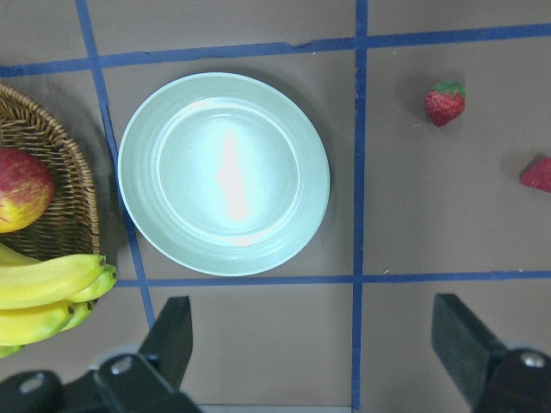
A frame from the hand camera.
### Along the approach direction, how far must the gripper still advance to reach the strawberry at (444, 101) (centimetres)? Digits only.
19.5

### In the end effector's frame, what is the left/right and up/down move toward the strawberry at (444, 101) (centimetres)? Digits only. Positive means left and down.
[-11.7, -8.7]

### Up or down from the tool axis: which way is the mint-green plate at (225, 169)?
up

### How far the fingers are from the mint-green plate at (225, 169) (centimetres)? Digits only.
24.5

